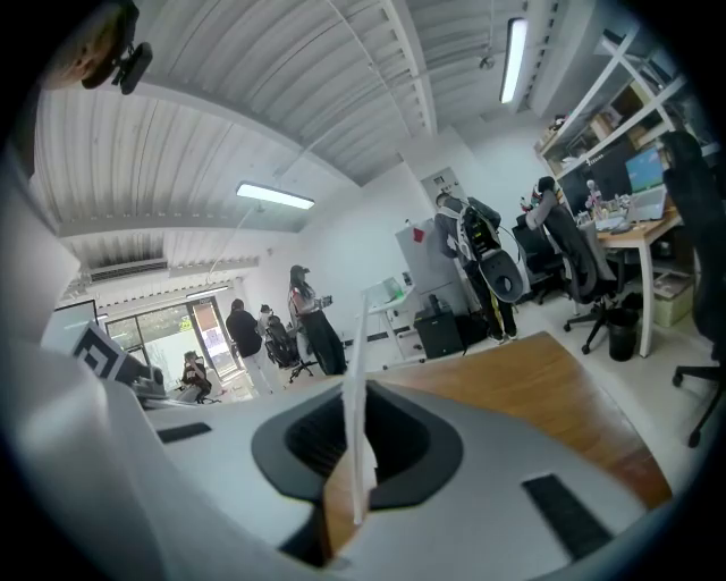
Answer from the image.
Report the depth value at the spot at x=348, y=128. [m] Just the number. 1.703
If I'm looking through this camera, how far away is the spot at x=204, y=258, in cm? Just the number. 295.2
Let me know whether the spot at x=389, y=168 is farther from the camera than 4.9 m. no
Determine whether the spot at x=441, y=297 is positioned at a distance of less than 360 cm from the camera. yes
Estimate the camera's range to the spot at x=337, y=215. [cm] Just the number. 312.7
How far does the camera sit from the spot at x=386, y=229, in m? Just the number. 2.750
